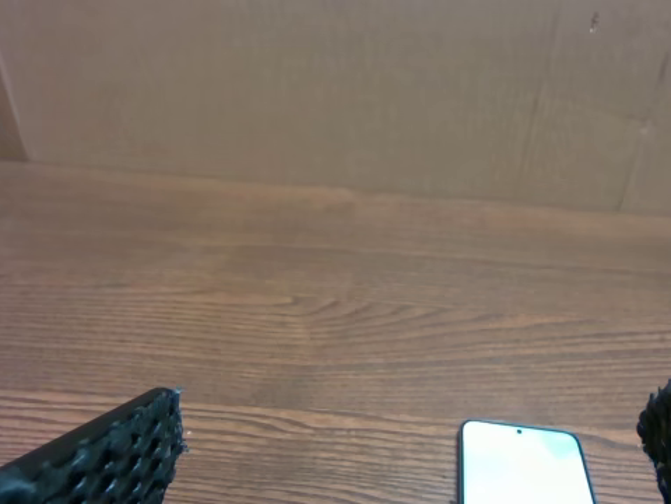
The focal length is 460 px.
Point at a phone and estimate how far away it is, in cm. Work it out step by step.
Pixel: (522, 462)
Endpoints: (459, 462), (585, 462)
Size in pixels = 585 - 459 = 126 px
Actual size ≈ 7.7 cm
Depth = focal length * actual size / size in pixels = 460 * 7.7 / 126 = 28.1 cm
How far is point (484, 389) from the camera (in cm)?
32.6
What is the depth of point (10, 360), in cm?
31.4
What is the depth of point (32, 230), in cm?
46.5
